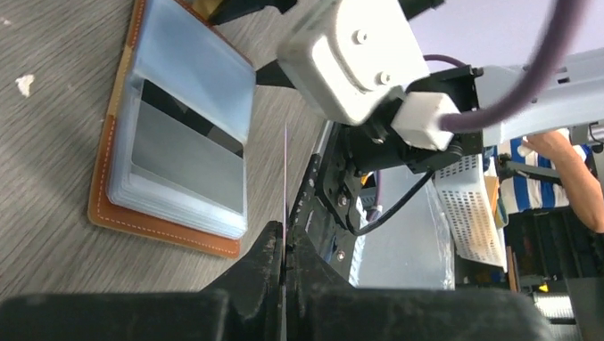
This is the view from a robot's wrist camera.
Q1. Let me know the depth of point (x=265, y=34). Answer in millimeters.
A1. 352 millimeters, roughly.

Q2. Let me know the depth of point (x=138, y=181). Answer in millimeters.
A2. 187 millimeters, roughly.

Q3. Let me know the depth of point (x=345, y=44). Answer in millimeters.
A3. 137 millimeters, roughly.

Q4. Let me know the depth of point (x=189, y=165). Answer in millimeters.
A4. 216 millimeters, roughly.

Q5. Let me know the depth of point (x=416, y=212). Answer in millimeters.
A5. 680 millimeters, roughly.

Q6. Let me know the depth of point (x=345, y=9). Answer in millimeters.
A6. 135 millimeters, roughly.

